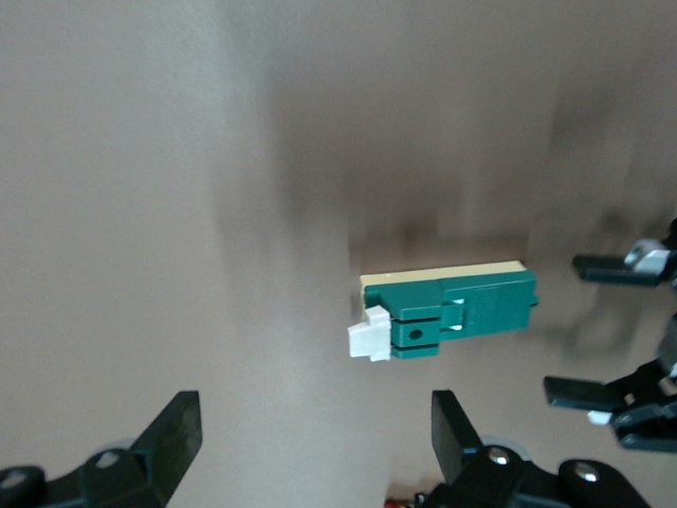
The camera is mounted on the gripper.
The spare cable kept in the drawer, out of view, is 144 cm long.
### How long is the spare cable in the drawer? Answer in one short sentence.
The spare cable is 144 cm long.

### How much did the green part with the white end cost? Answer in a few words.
Can't tell from the photo.

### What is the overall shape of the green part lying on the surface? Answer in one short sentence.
It is roughly a rectangular block.

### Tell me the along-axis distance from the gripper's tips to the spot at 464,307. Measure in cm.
Approximately 11.5 cm

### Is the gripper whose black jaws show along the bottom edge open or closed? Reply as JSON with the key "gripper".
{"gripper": "open"}

